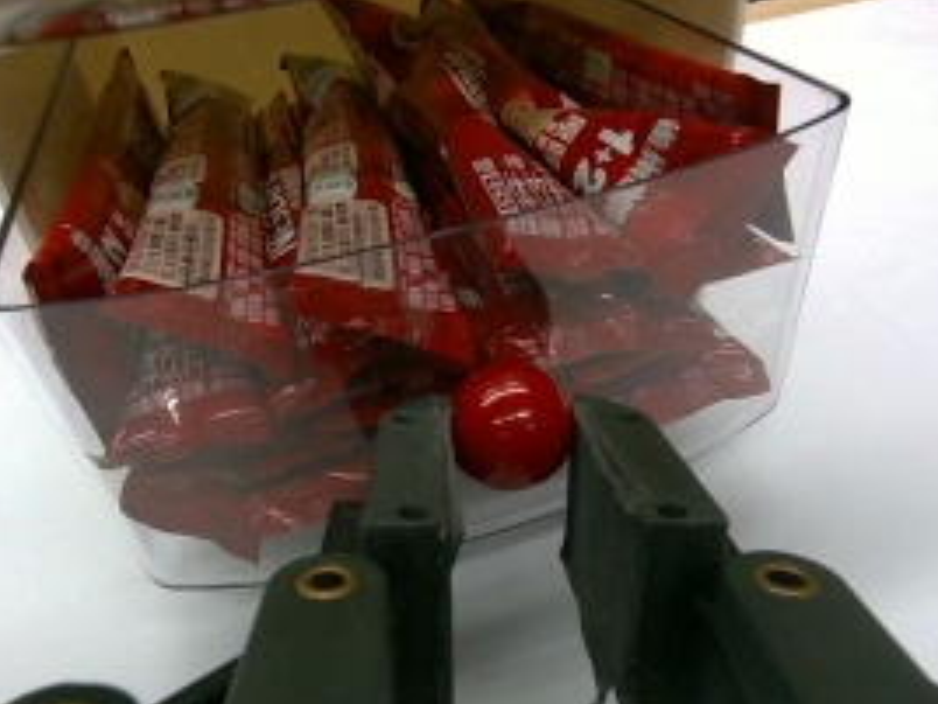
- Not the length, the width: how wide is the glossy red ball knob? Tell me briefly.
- 15 mm wide.
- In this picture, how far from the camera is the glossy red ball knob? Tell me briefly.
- Around 93 mm.
